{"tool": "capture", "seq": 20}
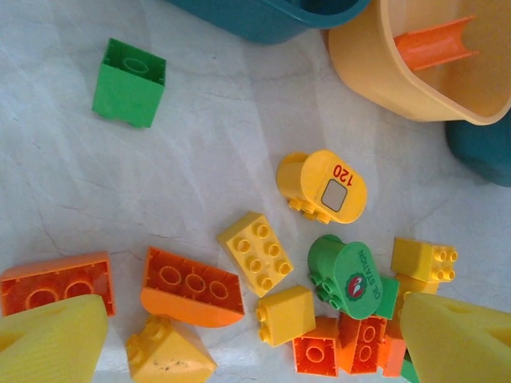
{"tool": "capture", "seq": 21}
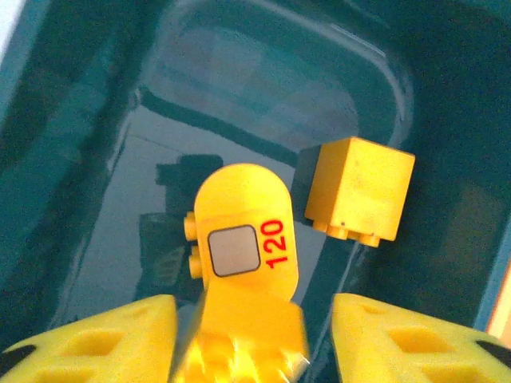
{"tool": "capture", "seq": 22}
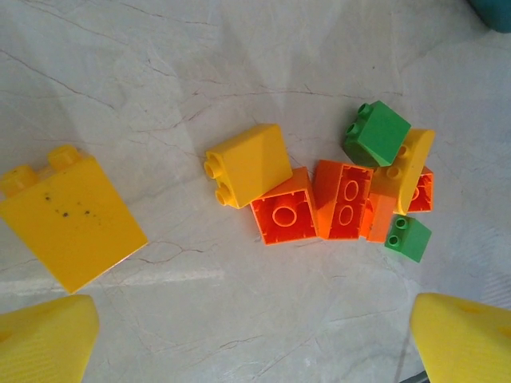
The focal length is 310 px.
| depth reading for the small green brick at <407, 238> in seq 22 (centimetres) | 26 |
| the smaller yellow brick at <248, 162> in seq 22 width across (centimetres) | 4 |
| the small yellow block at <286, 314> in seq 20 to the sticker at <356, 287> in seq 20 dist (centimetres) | 6 |
